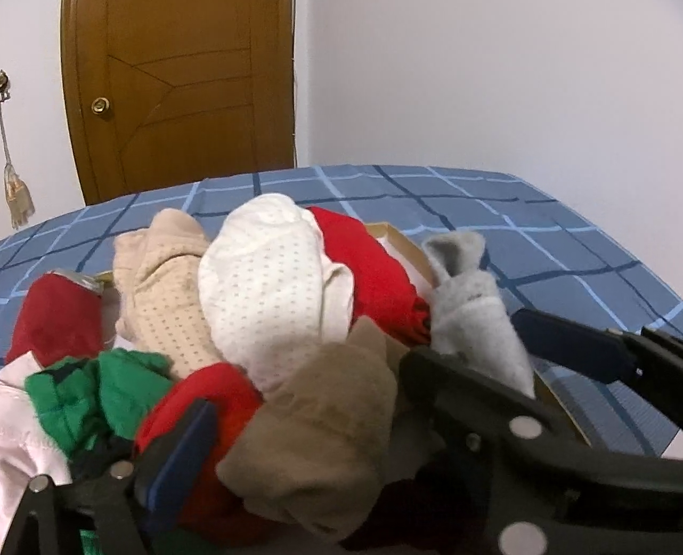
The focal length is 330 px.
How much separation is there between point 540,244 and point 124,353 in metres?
0.42

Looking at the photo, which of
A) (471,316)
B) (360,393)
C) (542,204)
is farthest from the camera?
(542,204)

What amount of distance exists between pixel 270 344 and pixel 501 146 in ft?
2.47

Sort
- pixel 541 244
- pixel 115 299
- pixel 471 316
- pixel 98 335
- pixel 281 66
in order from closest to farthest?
pixel 471 316 → pixel 98 335 → pixel 115 299 → pixel 541 244 → pixel 281 66

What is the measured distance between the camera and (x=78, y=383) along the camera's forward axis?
88mm

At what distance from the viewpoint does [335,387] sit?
0.333 feet

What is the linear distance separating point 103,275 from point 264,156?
1.24m

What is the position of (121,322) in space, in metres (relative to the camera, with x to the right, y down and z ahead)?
(-0.137, 0.024, 0.169)

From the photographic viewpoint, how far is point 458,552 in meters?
0.10

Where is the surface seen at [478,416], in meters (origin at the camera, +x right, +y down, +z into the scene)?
(0.033, 0.032, 0.068)

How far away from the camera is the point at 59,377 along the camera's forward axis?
0.08m

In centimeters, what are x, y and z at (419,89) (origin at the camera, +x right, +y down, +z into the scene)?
(22.6, -54.8, 81.2)

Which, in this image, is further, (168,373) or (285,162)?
(285,162)

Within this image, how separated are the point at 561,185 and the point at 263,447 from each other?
72.9 centimetres

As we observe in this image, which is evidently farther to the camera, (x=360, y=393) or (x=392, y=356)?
(x=392, y=356)

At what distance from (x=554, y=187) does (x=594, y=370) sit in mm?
647

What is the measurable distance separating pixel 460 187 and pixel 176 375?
1.652 feet

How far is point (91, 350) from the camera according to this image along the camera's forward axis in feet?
0.54

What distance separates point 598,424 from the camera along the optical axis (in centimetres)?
14.5

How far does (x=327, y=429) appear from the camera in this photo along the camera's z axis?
91 millimetres

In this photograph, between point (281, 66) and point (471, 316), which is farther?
point (281, 66)

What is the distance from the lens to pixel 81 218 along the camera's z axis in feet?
1.34

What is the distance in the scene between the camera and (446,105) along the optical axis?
75.7 cm
